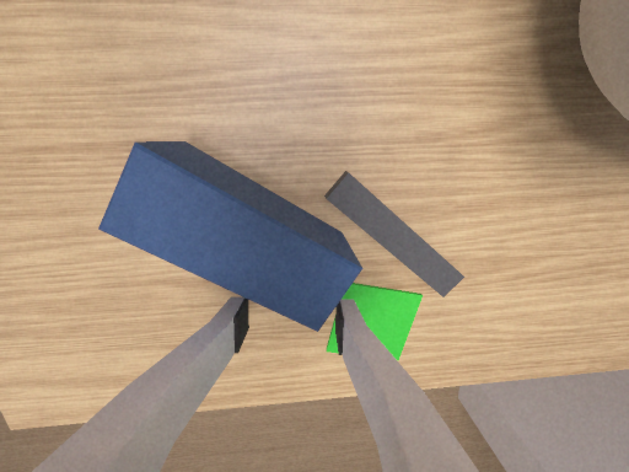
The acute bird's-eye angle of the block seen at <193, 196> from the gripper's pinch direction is 30°.
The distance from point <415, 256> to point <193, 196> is 132 millimetres.
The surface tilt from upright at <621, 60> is 24°.
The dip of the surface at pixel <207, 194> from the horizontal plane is 1°.
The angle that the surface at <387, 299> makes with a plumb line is 90°.
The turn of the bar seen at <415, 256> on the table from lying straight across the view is 40°.
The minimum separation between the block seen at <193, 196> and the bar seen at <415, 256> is 10 millimetres.
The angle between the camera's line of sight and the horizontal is 71°.
